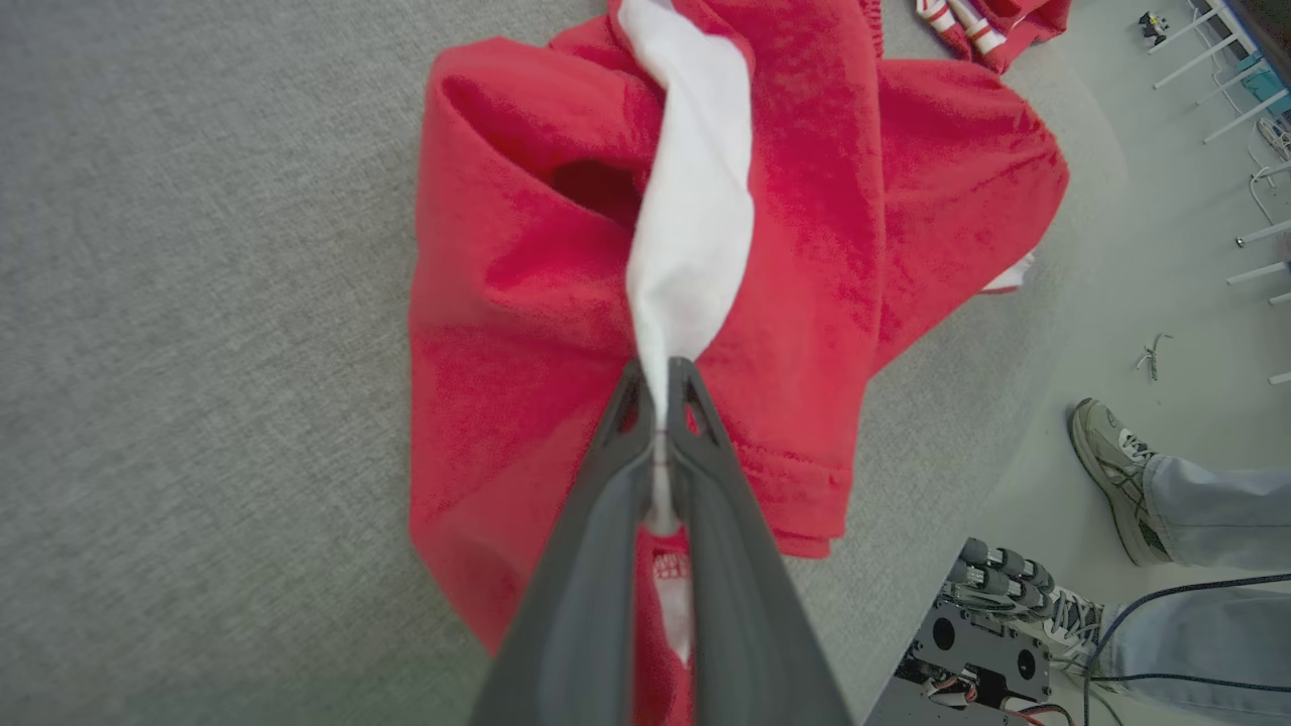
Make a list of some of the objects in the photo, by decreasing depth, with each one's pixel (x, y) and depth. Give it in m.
beige sneaker: [1111, 455]; 0.748 m
beige sneaker: [1071, 635]; 0.554 m
black wheeled robot base: [967, 662]; 0.385 m

